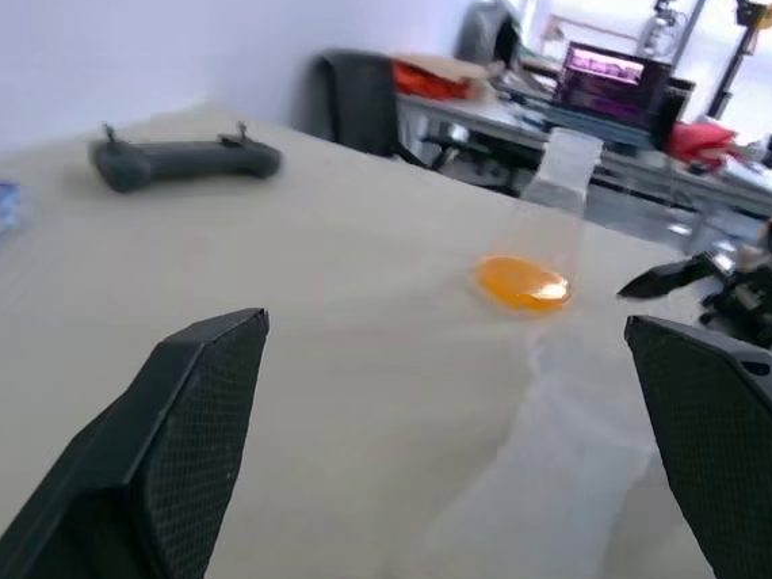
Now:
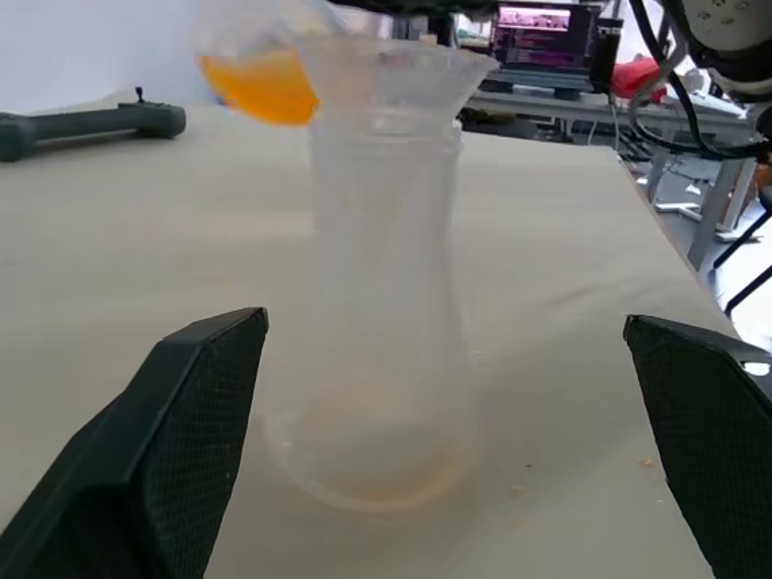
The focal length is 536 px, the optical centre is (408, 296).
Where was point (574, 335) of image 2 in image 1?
[664, 507]
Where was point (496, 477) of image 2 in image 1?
out of view
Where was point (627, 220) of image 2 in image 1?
hidden
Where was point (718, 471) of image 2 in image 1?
on the gripper
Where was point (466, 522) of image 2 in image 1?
out of view
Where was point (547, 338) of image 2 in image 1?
[640, 508]
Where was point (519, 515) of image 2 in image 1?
out of view
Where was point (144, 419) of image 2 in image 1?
on the gripper
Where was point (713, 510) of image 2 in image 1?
on the gripper
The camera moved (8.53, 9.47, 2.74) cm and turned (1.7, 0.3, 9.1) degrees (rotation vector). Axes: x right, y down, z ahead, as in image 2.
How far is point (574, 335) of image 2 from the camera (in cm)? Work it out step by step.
Match in image 1: (664, 507)
Lens distortion: small
With the camera's turn undone = (664, 507) rotated by (-1.7, -0.3, -9.1) degrees = (695, 481)
Parallax in y = 481 - 335 = 146 px
Pixels from centre = 481 - 296 = 185 px
Depth = (focal length * move down - pixels from centre * move ahead) / parallax = (536 * 9.47 - 185 * 2.74) / 146 = (5075.92 - 506.9) / 146 = 4569.02 / 146 = 31.3 cm
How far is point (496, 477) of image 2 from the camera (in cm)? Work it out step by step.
Match in image 1: out of view, so can't triangulate
Depth ~ 20.7 cm
